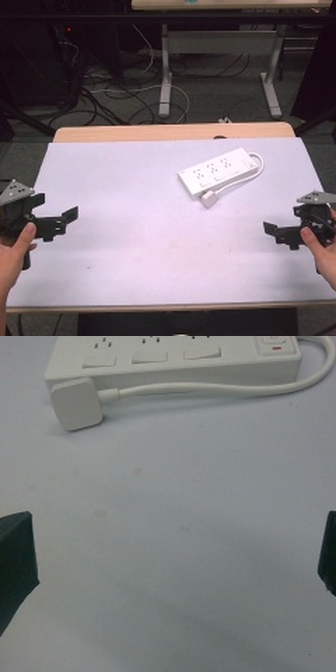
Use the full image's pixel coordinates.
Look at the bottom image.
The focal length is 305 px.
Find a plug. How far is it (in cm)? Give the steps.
Pixel: (77, 404)
Edge pixels: (69, 382), (83, 427)
Apparent size = sqrt((83 - 69)^2 + (427 - 382)^2) = 47 px
Real size ≈ 3.6 cm
Depth = focal length * real size / apparent size = 305 * 3.6 / 47 = 23.4 cm
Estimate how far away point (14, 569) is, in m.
0.080
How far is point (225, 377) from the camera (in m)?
0.245
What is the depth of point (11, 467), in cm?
23.9
